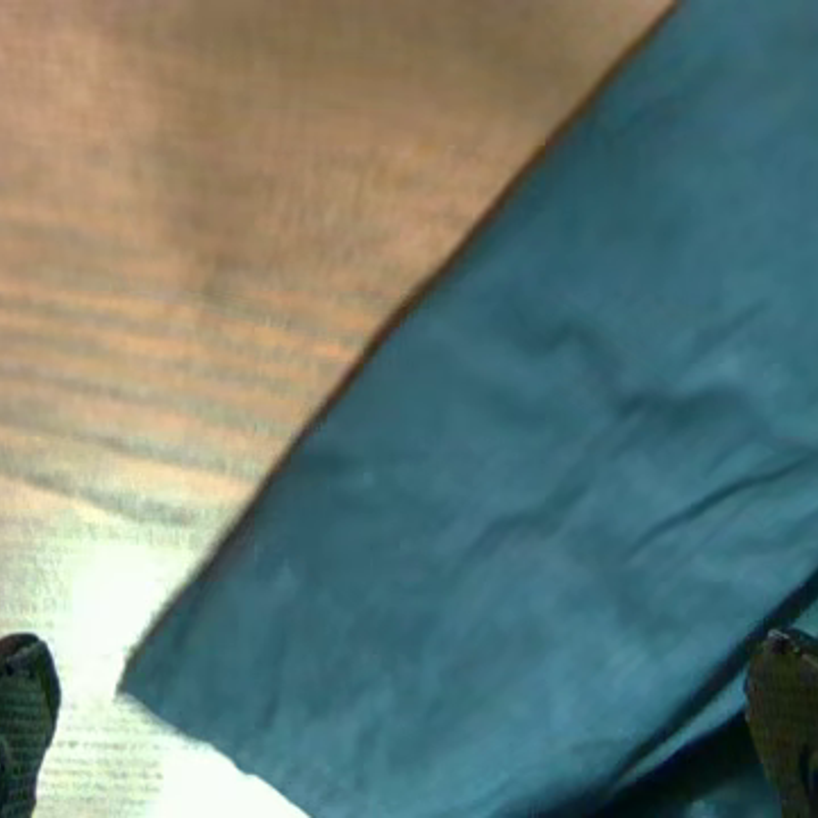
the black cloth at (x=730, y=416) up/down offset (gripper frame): down: 0.045 m
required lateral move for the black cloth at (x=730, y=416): right
